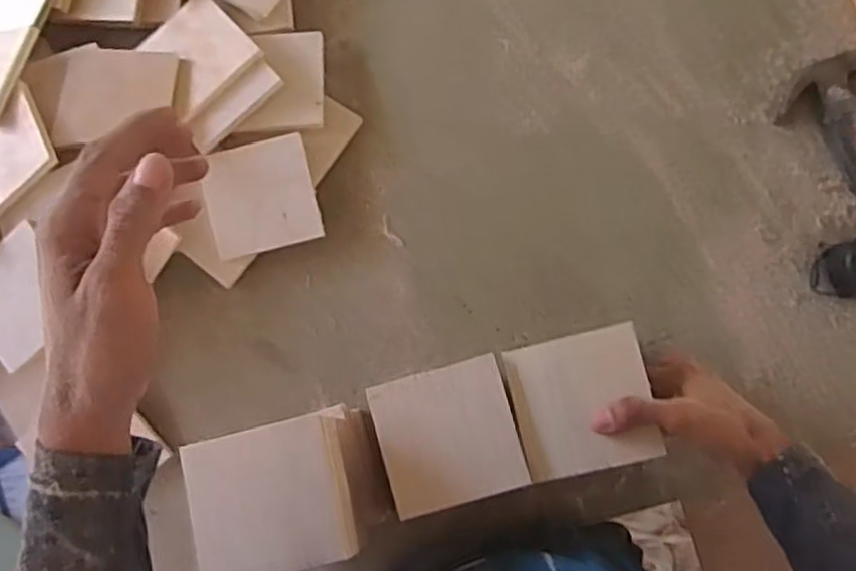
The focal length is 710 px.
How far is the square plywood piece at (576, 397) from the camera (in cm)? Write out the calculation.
Edge pixels: (565, 337), (599, 471)
Real size ≈ 10.4 cm
Size in the image = √((599 − 565)² + (471 − 337)²) = 138 px
Depth = focal length × real size ÷ size in the image = 710 × 10.4 ÷ 138 = 53.5 cm
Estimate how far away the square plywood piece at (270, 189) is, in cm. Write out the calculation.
Edge pixels: (204, 211), (313, 184)
Real size ≈ 10.7 cm
Size in the image = √((313 − 204)² + (211 − 184)²) = 112 px
Depth = focal length × real size ÷ size in the image = 710 × 10.7 ÷ 112 = 67.8 cm
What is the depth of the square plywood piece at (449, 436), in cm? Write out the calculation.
Edge pixels: (381, 454), (513, 418)
Real size ≈ 10.4 cm
Size in the image = √((513 − 381)² + (454 − 418)²) = 137 px
Depth = focal length × real size ÷ size in the image = 710 × 10.4 ÷ 137 = 53.9 cm
